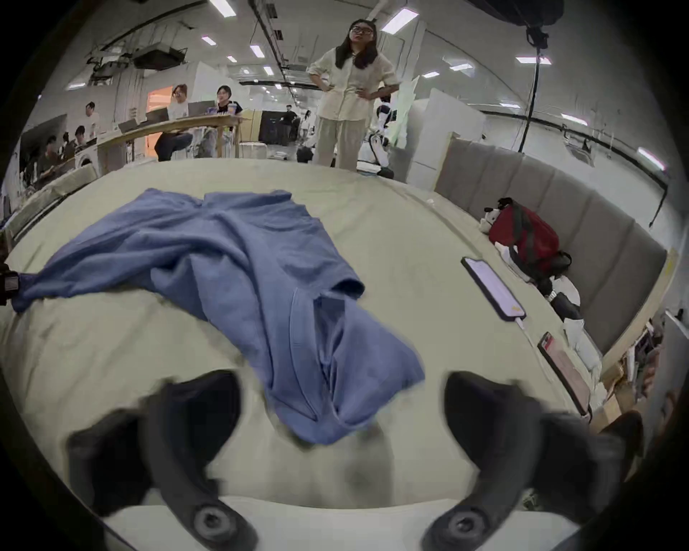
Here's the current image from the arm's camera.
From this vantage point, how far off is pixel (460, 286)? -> I'd estimate 0.290 m.
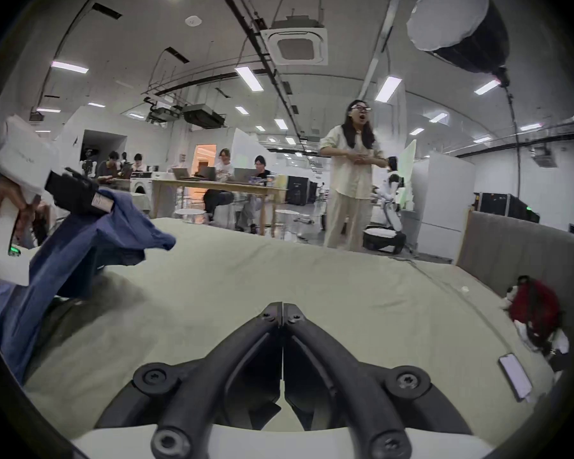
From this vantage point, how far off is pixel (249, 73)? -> I'd estimate 3.013 m.
